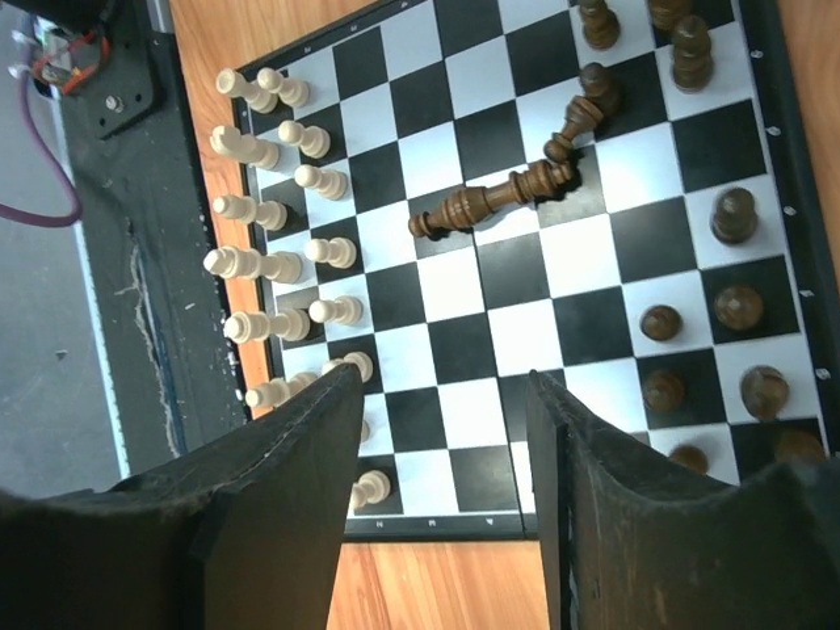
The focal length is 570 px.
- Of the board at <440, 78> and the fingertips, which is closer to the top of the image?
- The board at <440, 78>
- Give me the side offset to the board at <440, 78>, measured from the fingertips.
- Left 7 millimetres
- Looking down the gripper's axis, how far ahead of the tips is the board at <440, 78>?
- Roughly 185 millimetres
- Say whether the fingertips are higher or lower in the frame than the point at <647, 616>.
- Higher
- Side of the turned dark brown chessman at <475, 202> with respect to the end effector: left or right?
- Right
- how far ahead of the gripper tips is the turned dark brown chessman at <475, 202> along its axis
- Roughly 119 millimetres
